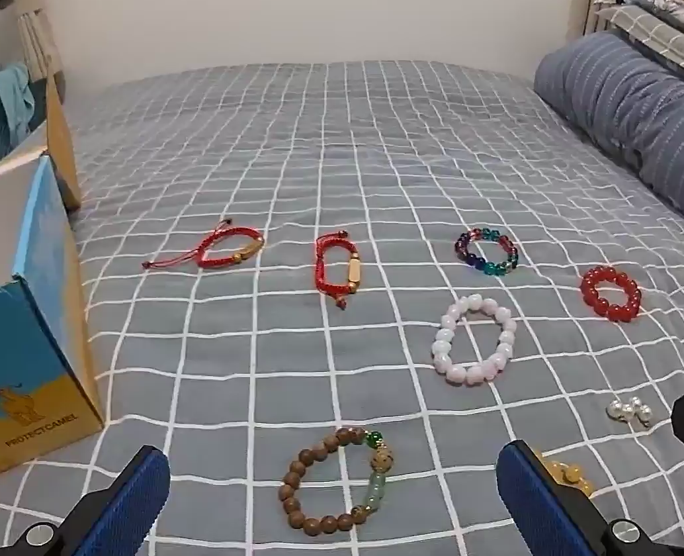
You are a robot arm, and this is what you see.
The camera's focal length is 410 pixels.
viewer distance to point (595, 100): 72.3 centimeters
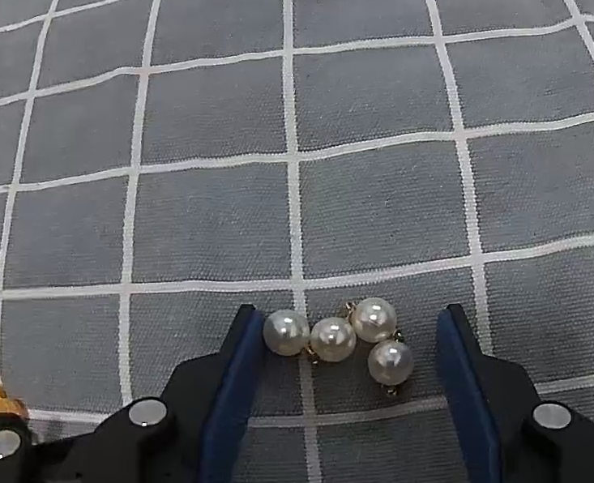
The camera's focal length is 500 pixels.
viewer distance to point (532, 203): 12.6 centimeters
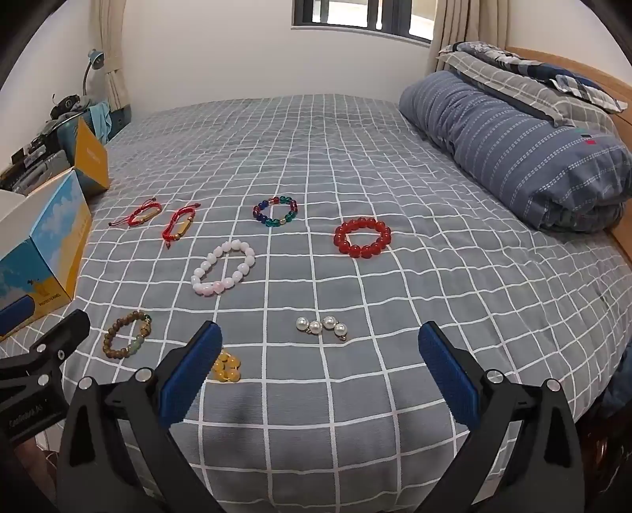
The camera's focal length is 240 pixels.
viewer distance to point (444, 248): 29.7 centimeters
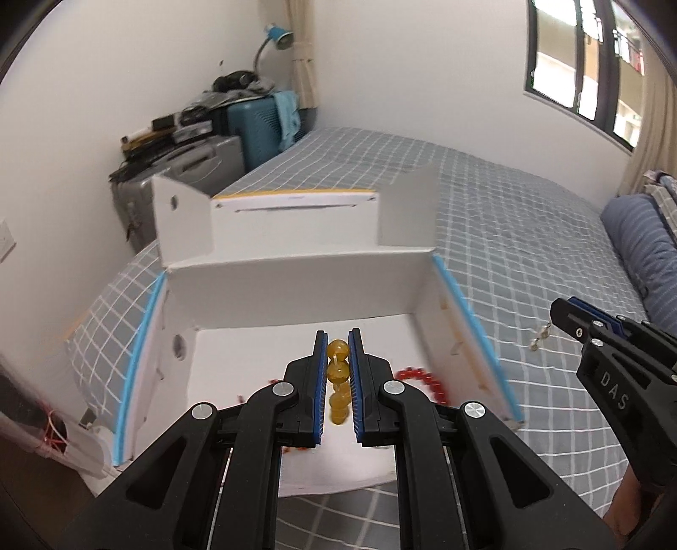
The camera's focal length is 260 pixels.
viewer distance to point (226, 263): 27.2 centimeters
